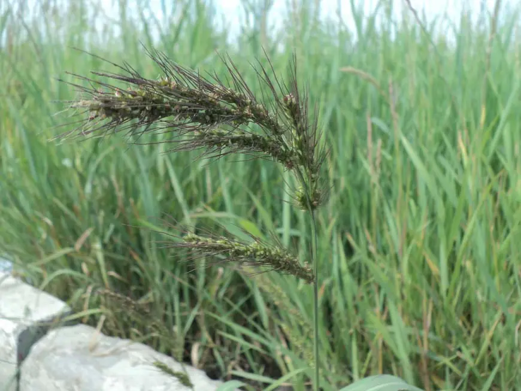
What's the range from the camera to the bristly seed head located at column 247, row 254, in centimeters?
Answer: 37.6 centimeters
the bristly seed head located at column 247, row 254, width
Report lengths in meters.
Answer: 0.014 meters
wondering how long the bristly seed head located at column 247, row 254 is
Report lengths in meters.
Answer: 0.070 meters
